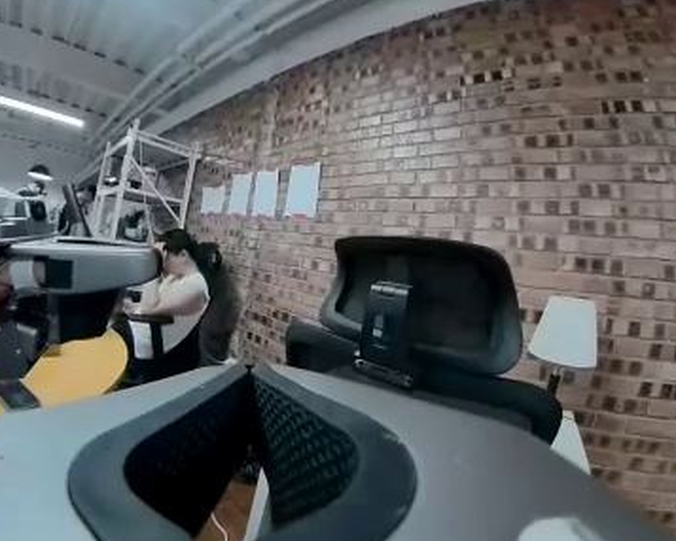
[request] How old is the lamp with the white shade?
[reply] The lamp's age can't be told from the photo.
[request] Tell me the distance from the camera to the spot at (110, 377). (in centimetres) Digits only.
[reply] 56.9
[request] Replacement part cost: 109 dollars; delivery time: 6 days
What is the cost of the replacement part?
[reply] The replacement part costs 109 dollars.
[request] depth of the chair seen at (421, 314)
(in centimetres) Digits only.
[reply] 42.5
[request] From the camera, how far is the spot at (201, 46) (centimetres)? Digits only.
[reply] 154.0
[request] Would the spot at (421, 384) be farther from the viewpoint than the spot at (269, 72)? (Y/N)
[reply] N
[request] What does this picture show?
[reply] It shows an indoor workspace with a brick wall, an office chair, a lamp, a person sitting at the left and grey equipment in the foreground.
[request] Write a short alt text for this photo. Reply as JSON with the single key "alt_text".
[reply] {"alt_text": "Wide-angle view of a workspace with a brick wall, a dark office chair, a white-shaded lamp and a person seated in the background"}
